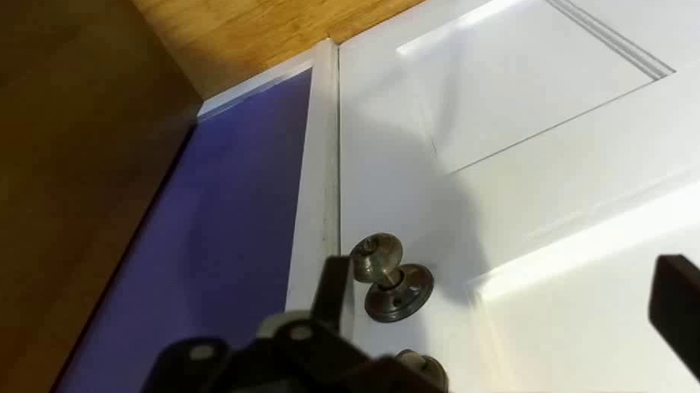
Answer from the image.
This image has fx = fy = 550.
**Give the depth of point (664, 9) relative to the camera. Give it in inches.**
Point (664, 9) has a depth from the camera of 28 inches.

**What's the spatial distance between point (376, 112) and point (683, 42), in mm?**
Between point (376, 112) and point (683, 42), the distance is 445 millimeters.

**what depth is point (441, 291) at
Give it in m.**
The distance between the lens and point (441, 291) is 0.49 meters.

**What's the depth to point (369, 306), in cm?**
Along the camera's viewing axis, point (369, 306) is 51 centimeters out.

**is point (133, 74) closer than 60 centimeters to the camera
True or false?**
false

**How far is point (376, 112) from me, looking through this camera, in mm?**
Point (376, 112) is at a depth of 901 millimeters.

